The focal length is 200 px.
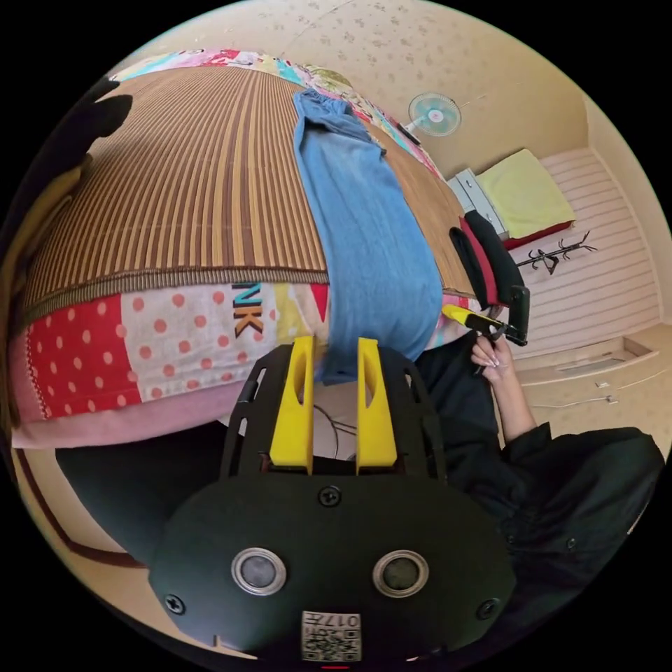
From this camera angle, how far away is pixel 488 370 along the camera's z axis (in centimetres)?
37.1

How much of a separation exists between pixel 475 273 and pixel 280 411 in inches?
34.23

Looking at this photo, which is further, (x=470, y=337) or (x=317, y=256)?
(x=470, y=337)

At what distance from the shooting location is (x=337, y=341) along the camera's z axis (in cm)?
22.5

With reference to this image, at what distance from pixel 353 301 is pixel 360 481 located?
0.647ft

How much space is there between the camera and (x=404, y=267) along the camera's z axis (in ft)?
0.948

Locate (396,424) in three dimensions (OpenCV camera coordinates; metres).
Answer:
(0.023, 0.033, 0.073)

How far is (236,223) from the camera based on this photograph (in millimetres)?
152

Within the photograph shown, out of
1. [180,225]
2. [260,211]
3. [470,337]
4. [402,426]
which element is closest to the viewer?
[402,426]

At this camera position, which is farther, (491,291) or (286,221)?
(491,291)

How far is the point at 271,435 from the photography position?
6.8 centimetres

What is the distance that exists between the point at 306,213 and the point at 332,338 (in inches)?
6.12

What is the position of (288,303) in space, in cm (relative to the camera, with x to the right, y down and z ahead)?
(-4.8, -3.7, 18.3)

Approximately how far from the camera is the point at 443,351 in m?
0.549

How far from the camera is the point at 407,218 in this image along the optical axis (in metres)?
0.333

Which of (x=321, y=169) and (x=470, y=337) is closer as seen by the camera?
(x=321, y=169)

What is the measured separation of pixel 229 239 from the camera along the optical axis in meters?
0.147

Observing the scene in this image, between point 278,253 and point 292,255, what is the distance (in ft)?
0.051

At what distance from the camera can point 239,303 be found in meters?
0.152

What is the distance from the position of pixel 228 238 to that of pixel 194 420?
171 millimetres

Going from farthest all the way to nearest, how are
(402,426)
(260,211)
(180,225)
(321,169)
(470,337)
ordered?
(470,337) → (321,169) → (260,211) → (180,225) → (402,426)

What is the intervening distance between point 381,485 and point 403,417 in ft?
0.108

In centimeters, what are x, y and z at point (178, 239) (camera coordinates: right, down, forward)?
(-13.3, -8.6, 11.8)
